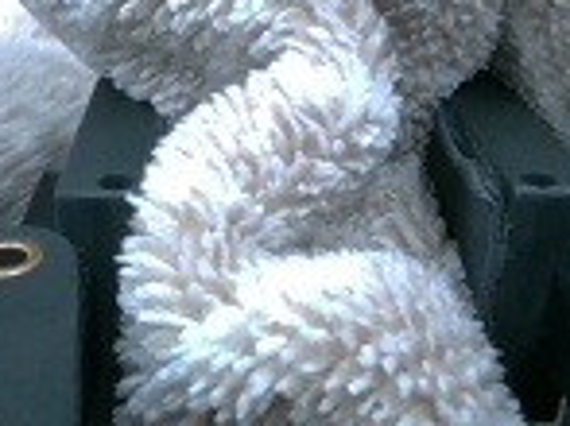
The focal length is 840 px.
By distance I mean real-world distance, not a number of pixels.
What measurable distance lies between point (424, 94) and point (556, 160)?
16mm

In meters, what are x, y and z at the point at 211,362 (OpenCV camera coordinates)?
(-0.006, 0.012, 0.070)

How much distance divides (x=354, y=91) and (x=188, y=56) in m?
0.017

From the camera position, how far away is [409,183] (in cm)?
9.0

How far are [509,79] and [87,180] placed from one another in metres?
0.047

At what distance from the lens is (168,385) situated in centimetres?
7.2

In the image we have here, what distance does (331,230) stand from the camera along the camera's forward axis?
8.1 cm

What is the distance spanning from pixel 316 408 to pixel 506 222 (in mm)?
25

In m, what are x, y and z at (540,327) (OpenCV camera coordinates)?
(0.025, 0.011, 0.084)

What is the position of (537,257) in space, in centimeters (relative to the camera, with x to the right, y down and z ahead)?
(2.3, 0.4, 8.0)

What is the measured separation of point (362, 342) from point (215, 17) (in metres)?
0.032

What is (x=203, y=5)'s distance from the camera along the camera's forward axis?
3.04 inches

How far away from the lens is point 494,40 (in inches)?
3.57

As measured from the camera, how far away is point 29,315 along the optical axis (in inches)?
2.59

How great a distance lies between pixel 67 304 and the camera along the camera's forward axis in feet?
0.220

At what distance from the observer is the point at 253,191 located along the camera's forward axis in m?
0.076

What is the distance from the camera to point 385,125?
80mm

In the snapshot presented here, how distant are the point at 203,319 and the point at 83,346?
0.036 ft
